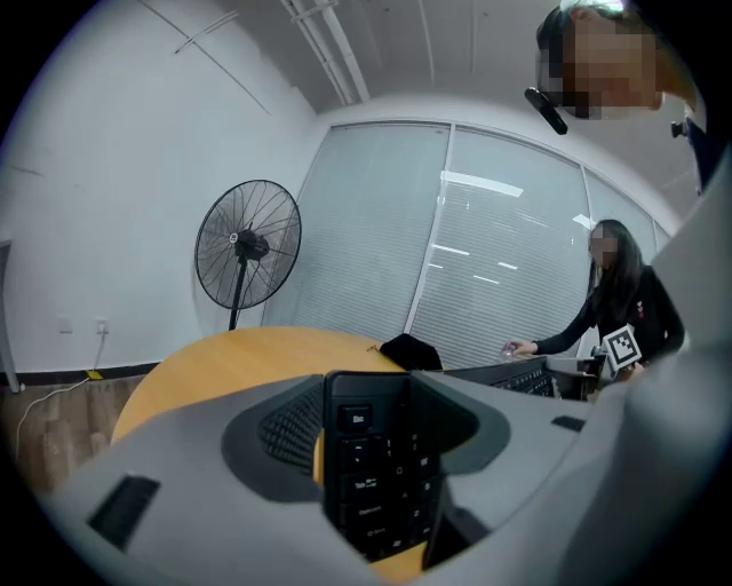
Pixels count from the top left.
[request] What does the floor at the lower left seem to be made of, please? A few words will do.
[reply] Wood or wood-look planks
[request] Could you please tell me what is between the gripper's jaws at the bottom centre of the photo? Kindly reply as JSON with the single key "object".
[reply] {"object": "keyboard"}
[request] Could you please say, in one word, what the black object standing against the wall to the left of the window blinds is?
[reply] Fan
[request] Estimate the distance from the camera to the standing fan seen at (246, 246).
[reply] 84.8 centimeters
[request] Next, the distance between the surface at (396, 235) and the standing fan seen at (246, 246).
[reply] 87.7 centimeters
